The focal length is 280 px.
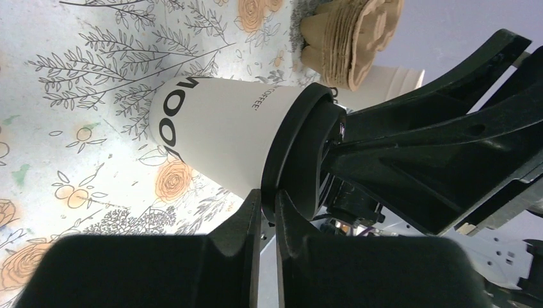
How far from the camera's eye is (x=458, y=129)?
133 millimetres

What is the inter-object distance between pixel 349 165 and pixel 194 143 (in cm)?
9.5

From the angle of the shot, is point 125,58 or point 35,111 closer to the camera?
point 35,111

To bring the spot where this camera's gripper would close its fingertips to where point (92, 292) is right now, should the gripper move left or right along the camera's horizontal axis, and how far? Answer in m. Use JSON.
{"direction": "left", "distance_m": 0.017}

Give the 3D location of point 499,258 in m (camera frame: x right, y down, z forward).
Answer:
(0.308, 0.138, 0.370)

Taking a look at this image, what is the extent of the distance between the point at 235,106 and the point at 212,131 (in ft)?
0.07

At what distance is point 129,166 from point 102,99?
0.05m

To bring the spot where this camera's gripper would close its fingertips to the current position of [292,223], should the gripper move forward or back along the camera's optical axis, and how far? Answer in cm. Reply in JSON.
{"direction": "back", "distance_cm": 5.5}

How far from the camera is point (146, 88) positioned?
189 millimetres

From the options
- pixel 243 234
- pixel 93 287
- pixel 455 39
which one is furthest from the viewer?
pixel 455 39

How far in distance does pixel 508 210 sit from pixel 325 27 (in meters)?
0.25

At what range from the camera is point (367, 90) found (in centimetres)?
41.6

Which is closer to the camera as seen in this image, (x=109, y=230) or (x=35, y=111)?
(x=35, y=111)

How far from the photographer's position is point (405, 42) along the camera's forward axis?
0.60 meters

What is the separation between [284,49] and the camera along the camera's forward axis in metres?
0.33

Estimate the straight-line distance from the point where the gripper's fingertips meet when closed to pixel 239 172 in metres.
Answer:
0.02

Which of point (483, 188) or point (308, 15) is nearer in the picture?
point (483, 188)

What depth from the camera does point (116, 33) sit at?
16.0 centimetres

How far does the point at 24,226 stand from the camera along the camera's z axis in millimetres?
152

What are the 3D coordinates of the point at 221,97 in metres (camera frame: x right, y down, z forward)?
(-0.031, -0.035, 0.166)

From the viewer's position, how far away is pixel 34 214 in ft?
0.51

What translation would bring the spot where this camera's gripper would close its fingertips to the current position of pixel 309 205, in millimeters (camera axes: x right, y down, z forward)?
(21, 7, -5)

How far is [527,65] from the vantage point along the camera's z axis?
0.15 m

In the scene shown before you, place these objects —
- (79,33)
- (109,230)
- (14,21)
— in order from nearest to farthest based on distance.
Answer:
(14,21)
(79,33)
(109,230)

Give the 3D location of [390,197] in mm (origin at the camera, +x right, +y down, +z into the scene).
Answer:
(71, 25, 166)

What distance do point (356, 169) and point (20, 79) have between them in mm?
179

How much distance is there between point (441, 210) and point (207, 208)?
22.0 centimetres
